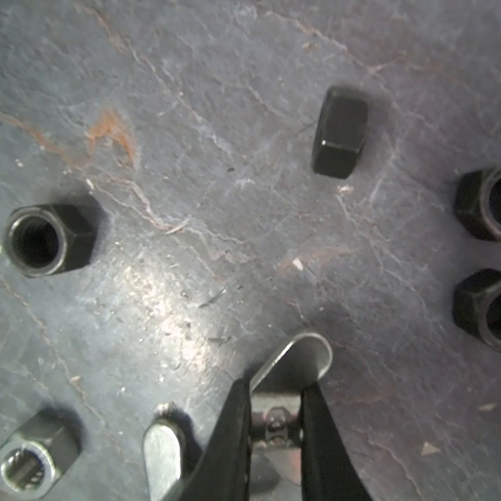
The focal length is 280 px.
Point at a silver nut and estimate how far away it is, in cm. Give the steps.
Pixel: (39, 453)
Opposite edges: (11, 434), (59, 477)
Apparent size = sqrt((59 - 11)^2 + (477 - 434)^2) = 64 px
Real size: about 2.1 cm
Depth = focal length * real size / apparent size = 280 * 2.1 / 64 = 9.2 cm
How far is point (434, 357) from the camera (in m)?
0.096
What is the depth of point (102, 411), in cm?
10.2
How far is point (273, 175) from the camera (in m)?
0.093
